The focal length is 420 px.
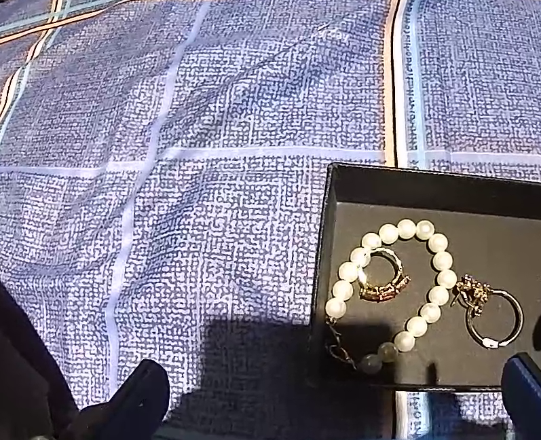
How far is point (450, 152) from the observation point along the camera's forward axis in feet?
0.739

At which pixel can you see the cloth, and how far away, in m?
(201, 122), 0.250 m

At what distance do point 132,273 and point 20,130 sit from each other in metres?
0.169

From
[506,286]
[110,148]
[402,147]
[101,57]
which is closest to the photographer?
[506,286]

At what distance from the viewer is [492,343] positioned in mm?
182

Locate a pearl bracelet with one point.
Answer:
(422, 278)

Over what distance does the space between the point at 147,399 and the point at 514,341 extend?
0.588 feet

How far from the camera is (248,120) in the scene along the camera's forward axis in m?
0.247

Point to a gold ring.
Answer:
(383,282)

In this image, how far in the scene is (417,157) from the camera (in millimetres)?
227

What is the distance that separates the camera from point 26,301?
0.227m

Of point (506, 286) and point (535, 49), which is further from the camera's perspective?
point (535, 49)

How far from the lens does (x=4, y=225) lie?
9.94 inches

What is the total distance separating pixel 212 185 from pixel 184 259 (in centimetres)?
4.5

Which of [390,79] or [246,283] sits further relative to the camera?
[390,79]

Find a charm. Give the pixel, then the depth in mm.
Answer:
(493, 316), 187 mm

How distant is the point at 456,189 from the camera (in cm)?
18.5

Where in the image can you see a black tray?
[507,193]

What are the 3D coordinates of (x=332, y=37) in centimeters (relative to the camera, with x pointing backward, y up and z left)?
(-24.5, 11.6, -3.6)

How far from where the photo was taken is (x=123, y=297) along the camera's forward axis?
218 millimetres

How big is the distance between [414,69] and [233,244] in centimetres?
15.9

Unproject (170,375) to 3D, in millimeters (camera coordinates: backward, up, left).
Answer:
(-201, -78, 54)
